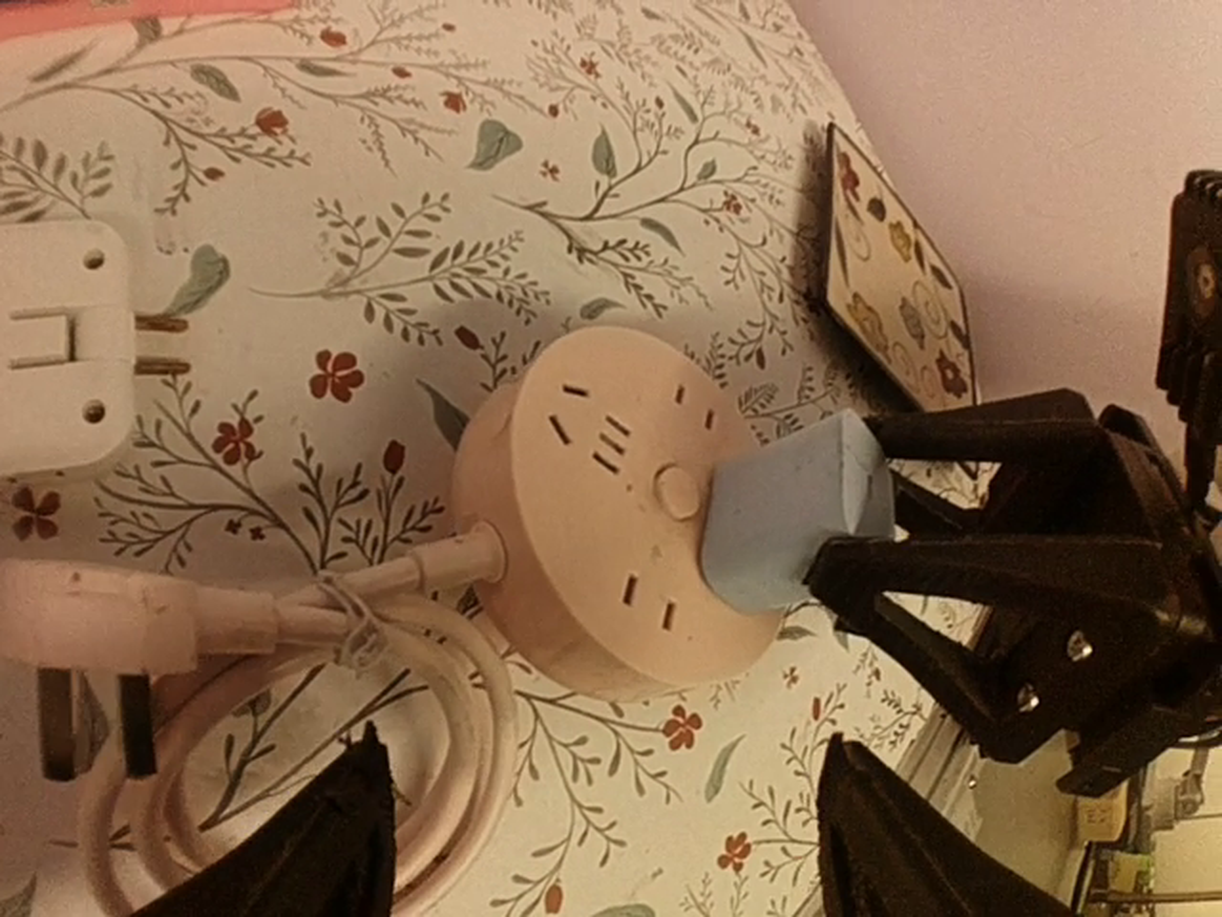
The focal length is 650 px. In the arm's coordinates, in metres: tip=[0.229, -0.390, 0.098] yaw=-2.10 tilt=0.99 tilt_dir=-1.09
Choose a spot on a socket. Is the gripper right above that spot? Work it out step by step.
Socket: at (587, 459)
Spot straight below the gripper: (396, 728)
Error right in the image: about 0.019 m
Error up in the image: about 0.066 m
Image right, in the arm's axes = (cos(yaw), sin(yaw)) = (cos(-2.10), sin(-2.10)) = (-0.505, -0.863)
Image up, in the arm's axes = (-sin(yaw), cos(yaw)) = (0.863, -0.505)
Move = error right * image right + error up * image up = 0.019 * (-0.505, -0.863) + 0.066 * (0.863, -0.505) = (0.047, -0.050) m
Target = tip + move = (0.229, -0.390) + (0.047, -0.050) = (0.276, -0.440) m
Length of the move = sqrt(0.047^2 + (-0.050)^2) = 0.069 m
Lined up (within 0.02 m)? 0.069 >= 0.02, so no
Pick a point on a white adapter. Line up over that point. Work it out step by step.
White adapter: at (69, 363)
Spot straight below the gripper: (396, 728)
Error right in the image: about -0.099 m
Error up in the image: about 0.075 m
Image right, in the arm's axes = (cos(yaw), sin(yaw)) = (cos(-2.10), sin(-2.10)) = (-0.505, -0.863)
Image up, in the arm's axes = (-sin(yaw), cos(yaw)) = (0.863, -0.505)
Move = error right * image right + error up * image up = -0.099 * (-0.505, -0.863) + 0.075 * (0.863, -0.505) = (0.115, 0.048) m
Target = tip + move = (0.229, -0.390) + (0.115, 0.048) = (0.344, -0.342) m
Length of the move = sqrt(0.115^2 + 0.048^2) = 0.125 m
Already lined up (within 0.02 m)? 0.125 >= 0.02, so no
